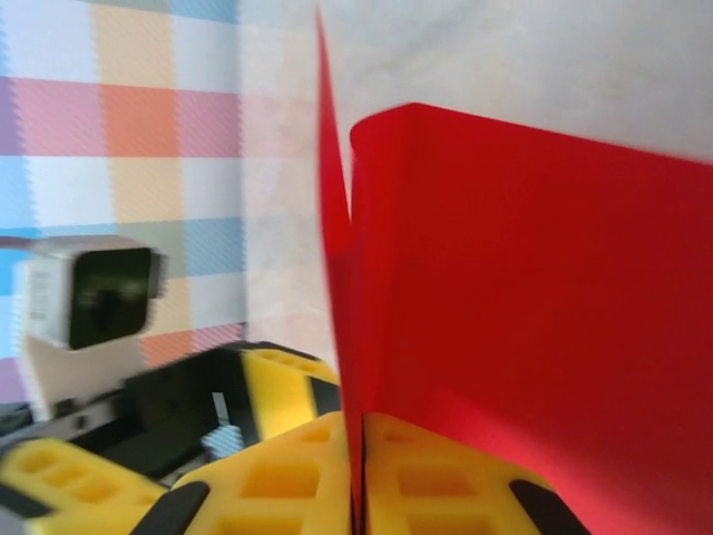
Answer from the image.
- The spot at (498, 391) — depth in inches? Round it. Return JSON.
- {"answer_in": 6}
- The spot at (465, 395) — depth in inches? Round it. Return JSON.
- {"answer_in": 7}
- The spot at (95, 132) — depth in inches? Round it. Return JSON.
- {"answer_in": 21}
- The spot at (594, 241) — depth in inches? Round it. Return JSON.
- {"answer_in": 5}
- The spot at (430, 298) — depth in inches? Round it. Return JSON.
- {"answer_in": 7}
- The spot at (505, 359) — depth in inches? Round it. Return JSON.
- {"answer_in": 6}
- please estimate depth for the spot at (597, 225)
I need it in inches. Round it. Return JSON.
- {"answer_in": 5}
